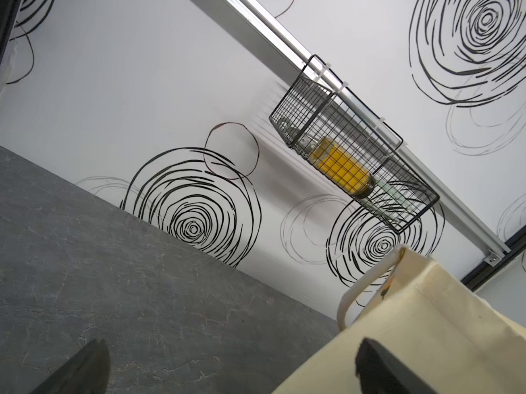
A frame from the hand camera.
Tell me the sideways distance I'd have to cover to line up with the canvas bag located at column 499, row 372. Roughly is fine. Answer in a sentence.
That's 18 centimeters to the right.
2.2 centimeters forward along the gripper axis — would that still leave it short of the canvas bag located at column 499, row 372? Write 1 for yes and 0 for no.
1
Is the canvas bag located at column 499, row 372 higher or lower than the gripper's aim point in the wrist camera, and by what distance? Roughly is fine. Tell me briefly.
9 centimeters down in the tool frame.
